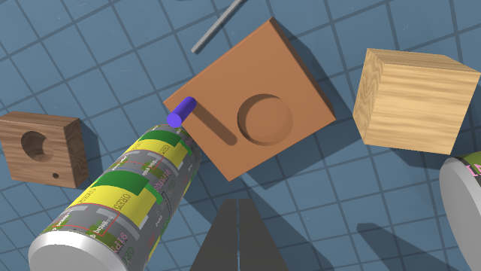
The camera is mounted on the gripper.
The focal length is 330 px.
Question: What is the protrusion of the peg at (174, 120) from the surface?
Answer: around 3.2 cm

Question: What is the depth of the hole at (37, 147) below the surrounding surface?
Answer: around 1.2 cm

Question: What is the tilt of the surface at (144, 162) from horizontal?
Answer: around 90°

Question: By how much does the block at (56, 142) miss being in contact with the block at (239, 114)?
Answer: around 9.3 cm

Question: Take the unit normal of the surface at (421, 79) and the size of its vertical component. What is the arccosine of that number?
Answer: around 0°

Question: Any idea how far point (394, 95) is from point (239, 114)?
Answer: around 9.7 cm

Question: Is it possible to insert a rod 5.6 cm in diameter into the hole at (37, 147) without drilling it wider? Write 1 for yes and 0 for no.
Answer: 0

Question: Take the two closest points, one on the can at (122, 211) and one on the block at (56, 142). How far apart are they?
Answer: around 5.4 cm

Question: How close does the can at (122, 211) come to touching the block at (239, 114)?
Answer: around 1.3 cm

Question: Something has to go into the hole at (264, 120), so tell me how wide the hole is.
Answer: around 3.8 cm

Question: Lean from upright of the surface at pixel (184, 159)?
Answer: around 0°

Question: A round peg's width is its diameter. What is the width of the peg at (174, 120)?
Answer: around 0.9 cm

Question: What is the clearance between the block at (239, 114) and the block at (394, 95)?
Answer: around 1.5 cm

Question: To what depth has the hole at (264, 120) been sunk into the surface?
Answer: around 0.6 cm

